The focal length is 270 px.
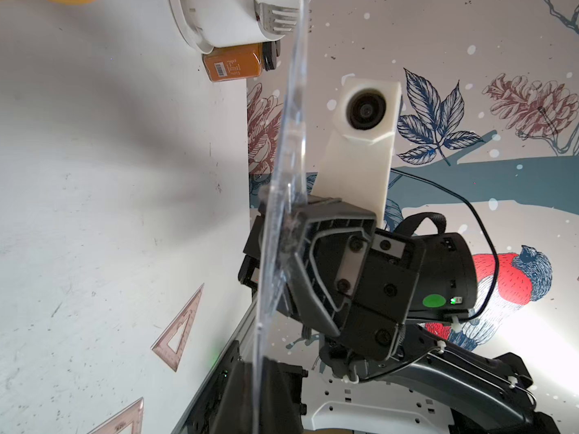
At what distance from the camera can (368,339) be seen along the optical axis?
15.7cm

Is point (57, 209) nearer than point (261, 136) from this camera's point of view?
Yes

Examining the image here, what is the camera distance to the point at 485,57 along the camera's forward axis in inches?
25.36

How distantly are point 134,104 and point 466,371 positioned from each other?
43.0 centimetres

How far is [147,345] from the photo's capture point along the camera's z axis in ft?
0.903

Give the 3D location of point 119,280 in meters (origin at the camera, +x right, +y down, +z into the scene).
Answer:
(-0.157, 0.055, 0.234)

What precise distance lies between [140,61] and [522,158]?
762mm

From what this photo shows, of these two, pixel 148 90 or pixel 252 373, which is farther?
pixel 148 90

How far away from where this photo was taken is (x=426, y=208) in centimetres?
69.6

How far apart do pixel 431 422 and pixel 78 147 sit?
0.498m

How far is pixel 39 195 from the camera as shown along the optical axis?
16.3 centimetres

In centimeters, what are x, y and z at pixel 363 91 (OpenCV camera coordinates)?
(3.8, -6.3, 15.3)

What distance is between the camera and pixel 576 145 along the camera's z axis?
64.6 cm

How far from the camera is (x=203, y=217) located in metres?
0.410

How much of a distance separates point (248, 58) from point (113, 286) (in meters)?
0.338

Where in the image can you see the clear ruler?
(288, 146)

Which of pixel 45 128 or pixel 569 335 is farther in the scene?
pixel 569 335

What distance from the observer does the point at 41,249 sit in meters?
0.164
